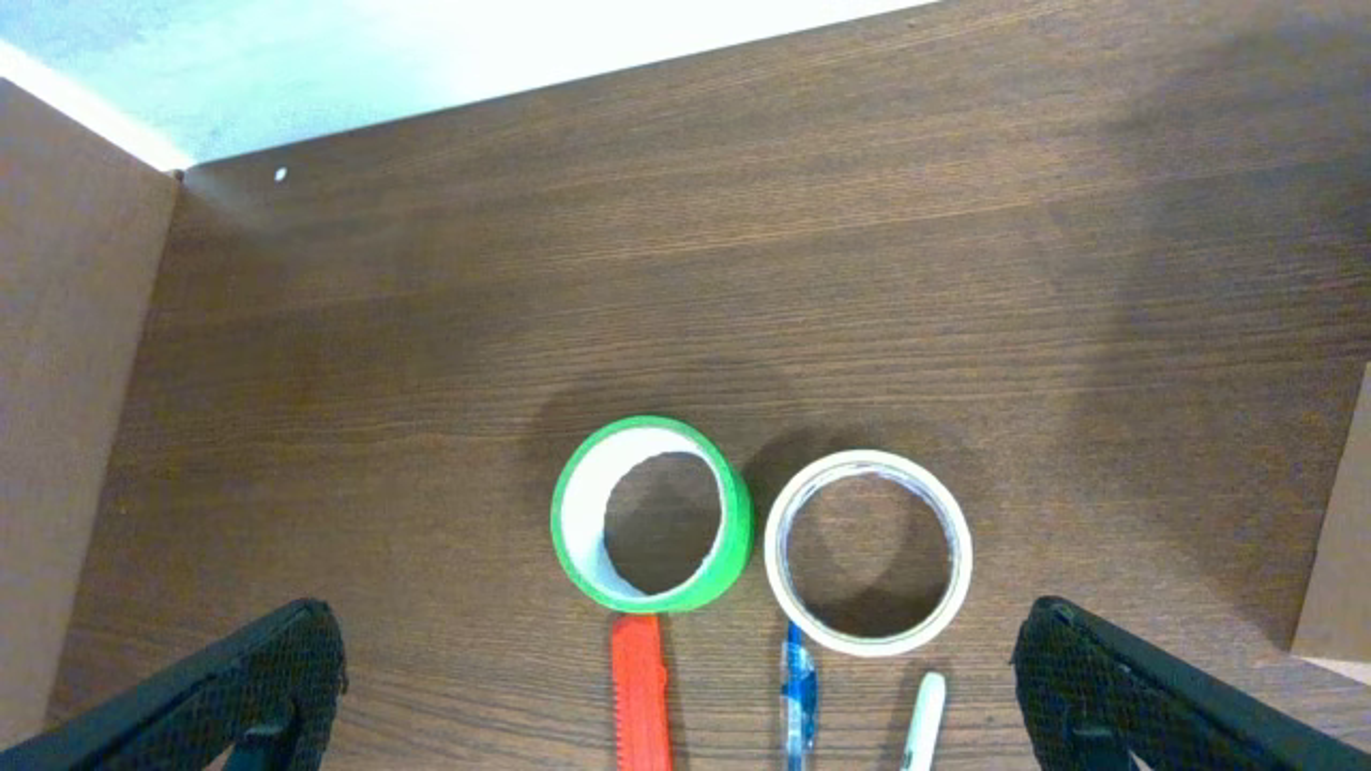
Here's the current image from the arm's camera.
(1) Estimate the green tape roll at x=639, y=437's real width, not how big it looks in the image. Measure in inches. Format: JSON
Solution: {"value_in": 3.7}
(2) Estimate the white tape roll at x=860, y=461's real width, not how big it looks in the image. Measure in inches. Format: JSON
Solution: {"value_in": 3.6}
